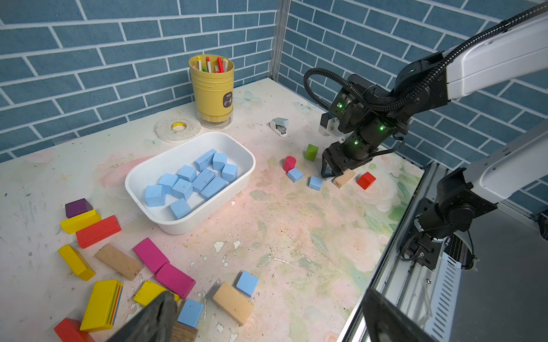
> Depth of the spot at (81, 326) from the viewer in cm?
I'd estimate 25.2 cm.
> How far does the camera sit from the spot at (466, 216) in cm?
It's roughly 36.1 cm from the lens.
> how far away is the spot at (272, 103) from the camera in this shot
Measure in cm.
It's roughly 73.5 cm from the lens.
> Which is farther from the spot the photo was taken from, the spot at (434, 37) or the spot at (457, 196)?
The spot at (434, 37) is further.
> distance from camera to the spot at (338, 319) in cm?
Roughly 32.8 cm.
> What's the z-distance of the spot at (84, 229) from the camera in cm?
The camera is 33.7 cm from the spot at (84, 229).
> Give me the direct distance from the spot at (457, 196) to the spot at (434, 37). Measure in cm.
~42.4 cm
